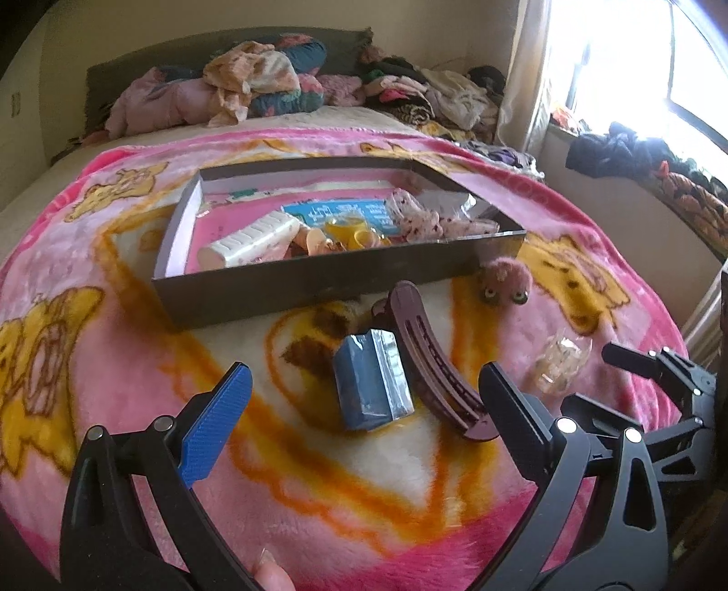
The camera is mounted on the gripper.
Let me check the distance from pixel (200, 272) to pixel (531, 445). In meters, please. Round it. Answer: ~0.16 m.
Which of the two, pixel (454, 202) or pixel (200, 272), is further from the camera? Answer: Pixel (454, 202).
Checking: how far is pixel (241, 236) from my camera right now (meters)? Round it. Answer: ~0.16 m.
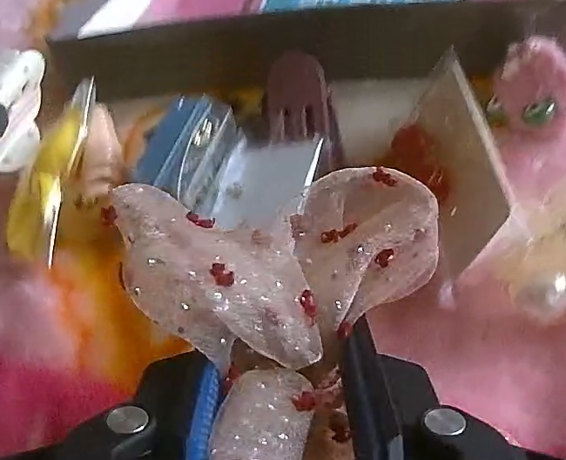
Let me check the distance from pixel (32, 26) to pixel (544, 195). In meters, please. Round it. Answer: ~0.41 m.
Which of the two, pixel (544, 195) or pixel (32, 26), is further from the camera? Answer: Pixel (32, 26).
Checking: how far is pixel (51, 236) from my camera right now (meters)? Round it. Answer: ~0.19 m.
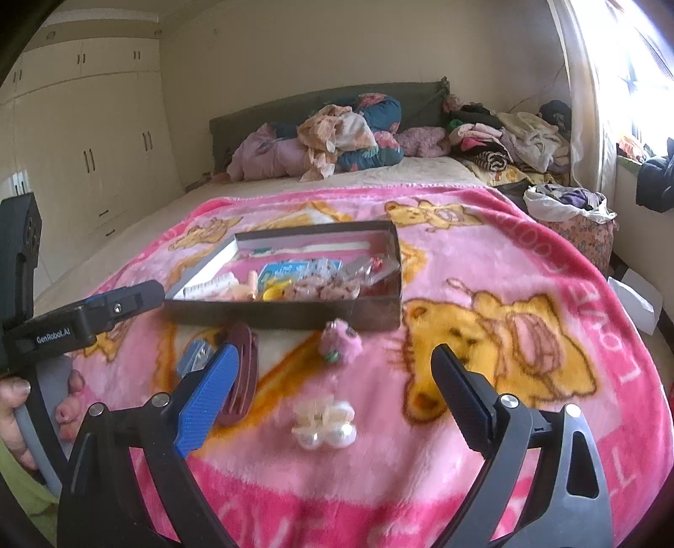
Let me check the distance from pixel (183, 317) to pixel (256, 116). In meters, please. Round it. Answer: ~2.24 m.
Which of the two, pixel (237, 119) or pixel (483, 281), is further from the camera? Answer: Pixel (237, 119).
Checking: how far is pixel (300, 202) from my camera right now (meters)? Round it. Answer: ~0.68 m.
